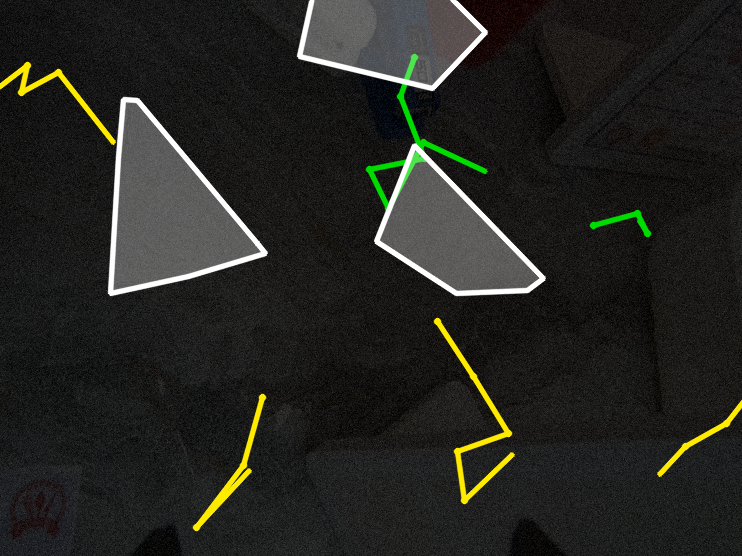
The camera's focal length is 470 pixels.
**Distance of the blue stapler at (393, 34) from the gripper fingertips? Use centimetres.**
24.5cm.

